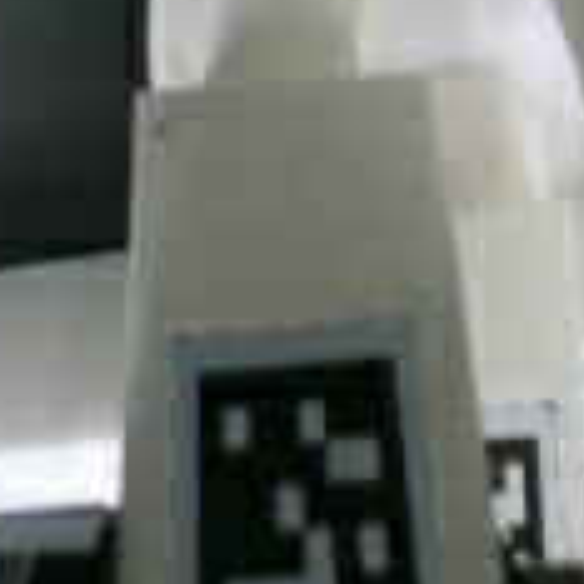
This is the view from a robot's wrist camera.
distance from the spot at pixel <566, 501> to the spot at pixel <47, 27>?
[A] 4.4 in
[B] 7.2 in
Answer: [A]
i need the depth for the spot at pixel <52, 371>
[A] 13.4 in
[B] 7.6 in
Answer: [B]
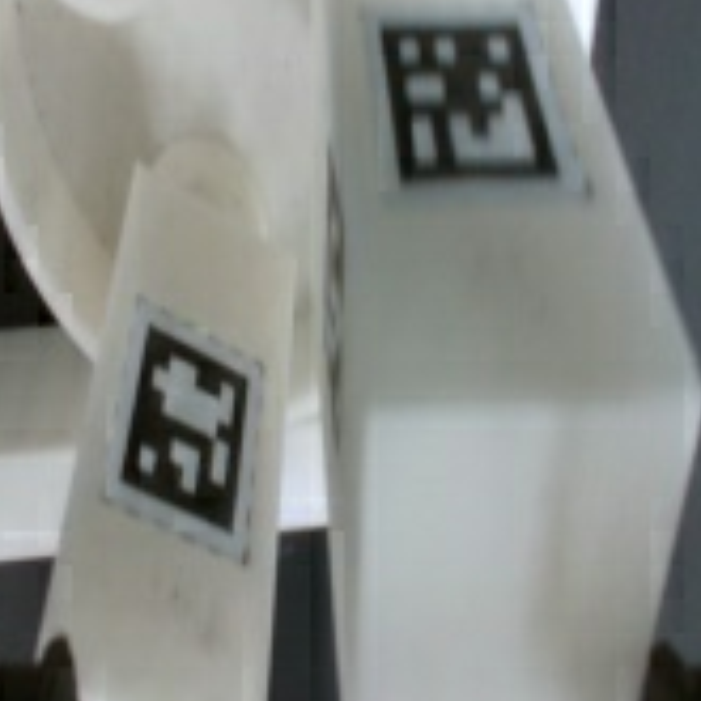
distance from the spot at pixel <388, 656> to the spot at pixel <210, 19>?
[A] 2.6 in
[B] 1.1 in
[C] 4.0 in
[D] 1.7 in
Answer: [C]
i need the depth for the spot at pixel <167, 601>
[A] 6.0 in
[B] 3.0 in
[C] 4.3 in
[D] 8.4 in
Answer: [C]
